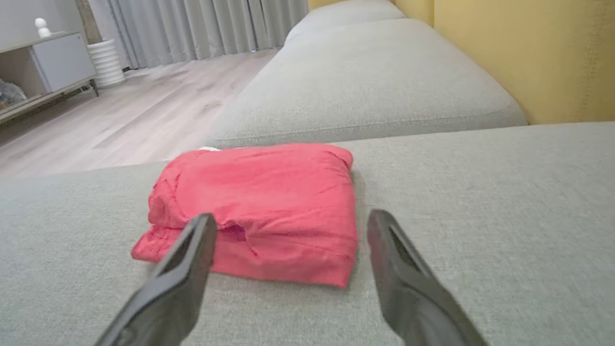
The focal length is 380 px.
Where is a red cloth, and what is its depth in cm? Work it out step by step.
Location: (275, 191)
Opposite edges: (149, 198), (354, 218)
Apparent span = √((354 - 149)² + (218 - 198)²) = 206 px
True span ≈ 14.7 cm
Distance = focal length · true span / apparent span = 380 · 14.7 / 206 = 27.1 cm
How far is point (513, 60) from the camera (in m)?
0.675
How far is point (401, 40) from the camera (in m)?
1.007
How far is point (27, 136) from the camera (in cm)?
227.5
